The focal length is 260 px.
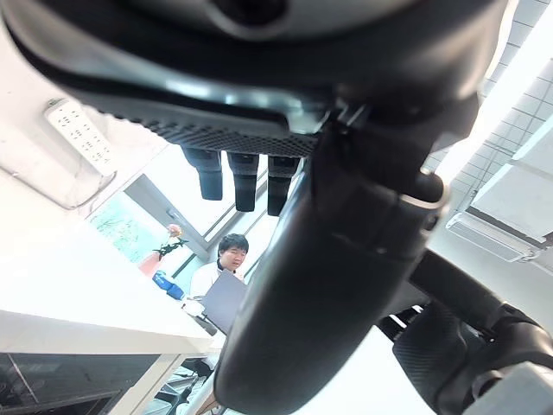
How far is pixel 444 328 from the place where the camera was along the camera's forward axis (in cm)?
17.2

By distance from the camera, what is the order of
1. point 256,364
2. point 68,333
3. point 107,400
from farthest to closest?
point 107,400 → point 68,333 → point 256,364

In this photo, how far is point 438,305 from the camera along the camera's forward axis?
176 millimetres

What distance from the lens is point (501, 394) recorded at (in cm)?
11.1

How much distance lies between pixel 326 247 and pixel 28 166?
0.91 meters

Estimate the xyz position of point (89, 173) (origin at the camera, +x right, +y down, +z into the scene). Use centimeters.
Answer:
(-58.8, -12.8, 78.0)

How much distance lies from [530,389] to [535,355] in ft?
0.16

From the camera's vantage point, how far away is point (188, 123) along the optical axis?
0.06 meters

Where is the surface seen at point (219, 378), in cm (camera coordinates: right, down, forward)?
(-2.3, 5.5, 8.9)

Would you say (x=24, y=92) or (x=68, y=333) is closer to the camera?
(x=68, y=333)

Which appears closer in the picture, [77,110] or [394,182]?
[394,182]

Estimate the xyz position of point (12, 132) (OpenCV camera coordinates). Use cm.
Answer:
(-64.2, -19.5, 60.4)

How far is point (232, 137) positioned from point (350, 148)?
0.03 meters

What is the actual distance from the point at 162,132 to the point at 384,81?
0.06 meters

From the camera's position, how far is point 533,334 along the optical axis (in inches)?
5.76

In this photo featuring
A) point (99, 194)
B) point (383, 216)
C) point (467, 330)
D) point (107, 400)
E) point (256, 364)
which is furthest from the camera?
point (99, 194)

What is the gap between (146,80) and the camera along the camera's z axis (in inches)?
1.96

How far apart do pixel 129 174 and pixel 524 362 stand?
1.04 m

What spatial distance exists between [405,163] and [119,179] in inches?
40.18

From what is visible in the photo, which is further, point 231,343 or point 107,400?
point 107,400

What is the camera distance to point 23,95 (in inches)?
23.08

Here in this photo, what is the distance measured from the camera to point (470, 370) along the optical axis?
0.15 m

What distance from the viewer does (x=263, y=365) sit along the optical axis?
7.6 centimetres
